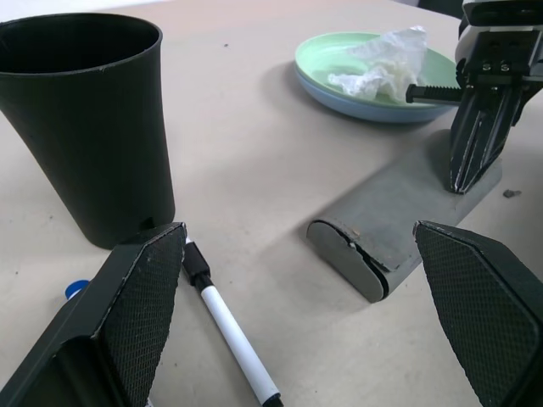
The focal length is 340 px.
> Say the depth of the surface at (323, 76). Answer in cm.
37.0 cm
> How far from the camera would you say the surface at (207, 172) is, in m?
0.264 m
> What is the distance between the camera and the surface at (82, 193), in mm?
164 mm
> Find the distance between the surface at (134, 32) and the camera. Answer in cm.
17.1 cm
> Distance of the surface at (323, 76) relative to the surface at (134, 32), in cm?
24.3 cm
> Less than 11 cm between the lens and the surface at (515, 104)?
No
